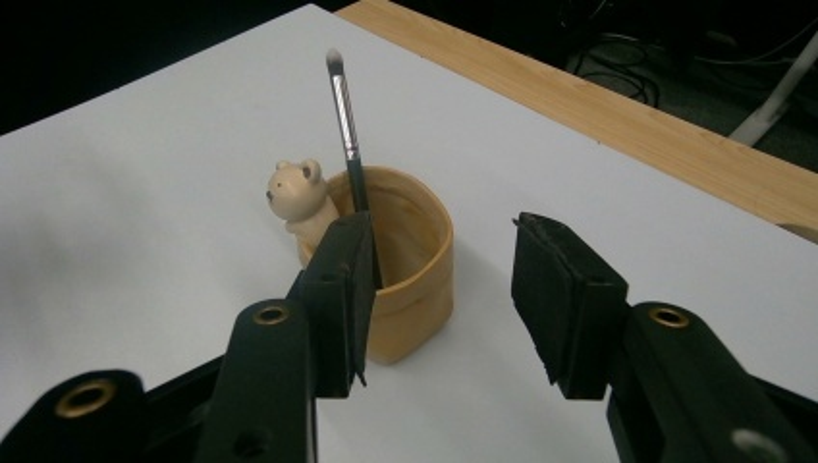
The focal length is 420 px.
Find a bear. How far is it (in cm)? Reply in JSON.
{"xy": [299, 199], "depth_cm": 17.8}
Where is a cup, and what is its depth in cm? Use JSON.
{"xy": [413, 228], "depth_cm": 23.2}
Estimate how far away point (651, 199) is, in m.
0.286
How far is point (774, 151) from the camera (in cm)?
129.0
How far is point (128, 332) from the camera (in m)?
0.253
